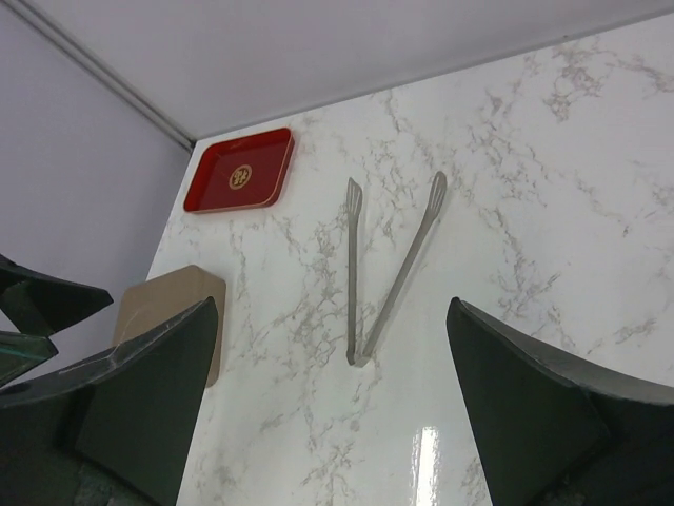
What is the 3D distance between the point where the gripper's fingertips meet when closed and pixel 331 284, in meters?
0.440

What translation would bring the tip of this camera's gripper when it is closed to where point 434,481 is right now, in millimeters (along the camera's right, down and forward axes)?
(104, 213, 271)

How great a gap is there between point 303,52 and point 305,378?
20.54 inches

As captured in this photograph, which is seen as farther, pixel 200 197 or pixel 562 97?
pixel 200 197

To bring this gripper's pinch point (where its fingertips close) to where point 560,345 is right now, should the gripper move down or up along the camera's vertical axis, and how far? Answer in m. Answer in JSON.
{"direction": "down", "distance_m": 0.072}

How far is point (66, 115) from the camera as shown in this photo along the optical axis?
2.503ft

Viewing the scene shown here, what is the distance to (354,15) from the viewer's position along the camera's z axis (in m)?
0.606

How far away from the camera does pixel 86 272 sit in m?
0.790

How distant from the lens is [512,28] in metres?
0.580

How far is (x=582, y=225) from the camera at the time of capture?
0.453 m

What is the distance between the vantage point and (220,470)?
1.806ft

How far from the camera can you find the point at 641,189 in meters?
0.438

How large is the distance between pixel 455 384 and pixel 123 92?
0.837 m

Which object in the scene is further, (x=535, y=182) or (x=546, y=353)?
(x=535, y=182)

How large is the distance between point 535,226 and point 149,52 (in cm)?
71.8

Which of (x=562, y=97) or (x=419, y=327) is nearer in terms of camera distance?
(x=419, y=327)

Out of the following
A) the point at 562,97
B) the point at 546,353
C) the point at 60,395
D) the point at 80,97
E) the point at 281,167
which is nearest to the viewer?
the point at 60,395

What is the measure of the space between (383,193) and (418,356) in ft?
0.812

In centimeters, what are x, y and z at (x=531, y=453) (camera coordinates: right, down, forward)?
(4.2, 4.3, 8.7)

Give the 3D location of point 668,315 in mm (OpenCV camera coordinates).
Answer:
(312, 58, 382)

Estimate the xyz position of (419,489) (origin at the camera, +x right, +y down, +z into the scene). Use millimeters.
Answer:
(88, 244, 423)

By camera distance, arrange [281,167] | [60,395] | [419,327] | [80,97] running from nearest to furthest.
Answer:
[60,395] → [419,327] → [281,167] → [80,97]

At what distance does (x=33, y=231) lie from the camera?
71.4 cm

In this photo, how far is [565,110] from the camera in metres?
0.521

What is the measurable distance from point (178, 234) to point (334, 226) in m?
0.368

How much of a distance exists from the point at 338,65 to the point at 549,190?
1.333 feet

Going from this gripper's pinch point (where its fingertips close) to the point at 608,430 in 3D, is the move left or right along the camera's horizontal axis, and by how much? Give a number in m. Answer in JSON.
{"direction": "right", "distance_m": 0.044}
